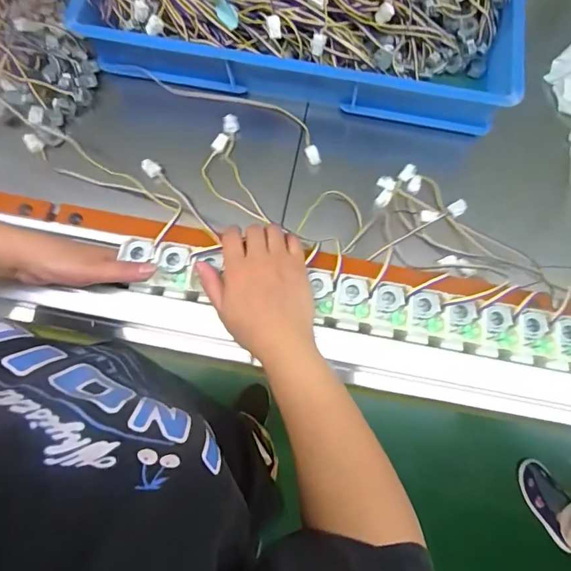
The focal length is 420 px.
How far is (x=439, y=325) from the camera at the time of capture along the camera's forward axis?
39.0 cm

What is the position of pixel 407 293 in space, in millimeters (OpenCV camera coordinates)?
(117, 6, 394)

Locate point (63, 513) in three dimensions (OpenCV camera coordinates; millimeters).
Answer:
(-102, 105, 222)

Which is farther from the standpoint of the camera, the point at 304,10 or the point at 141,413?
the point at 304,10

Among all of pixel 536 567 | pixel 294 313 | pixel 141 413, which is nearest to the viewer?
pixel 141 413

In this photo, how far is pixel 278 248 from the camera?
38.4 cm

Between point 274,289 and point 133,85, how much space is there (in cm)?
46.4

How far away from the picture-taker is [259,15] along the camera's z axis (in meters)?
0.511

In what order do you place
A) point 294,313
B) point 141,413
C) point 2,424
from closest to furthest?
1. point 2,424
2. point 141,413
3. point 294,313

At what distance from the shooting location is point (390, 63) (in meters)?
0.524

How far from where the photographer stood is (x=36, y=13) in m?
0.612

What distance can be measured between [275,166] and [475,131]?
0.987 feet

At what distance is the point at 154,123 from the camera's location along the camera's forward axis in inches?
27.15

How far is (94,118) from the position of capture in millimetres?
668

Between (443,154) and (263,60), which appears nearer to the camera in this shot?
(263,60)

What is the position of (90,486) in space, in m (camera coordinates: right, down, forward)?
(-0.098, 0.101, 0.240)

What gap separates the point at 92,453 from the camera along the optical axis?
0.852 ft

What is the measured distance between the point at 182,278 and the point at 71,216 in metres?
0.131

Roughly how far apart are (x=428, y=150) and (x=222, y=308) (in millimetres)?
440

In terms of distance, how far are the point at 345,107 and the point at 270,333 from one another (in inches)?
15.65

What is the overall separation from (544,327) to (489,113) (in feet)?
1.131

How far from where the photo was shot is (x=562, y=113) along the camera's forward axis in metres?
0.598

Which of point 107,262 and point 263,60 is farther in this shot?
point 263,60
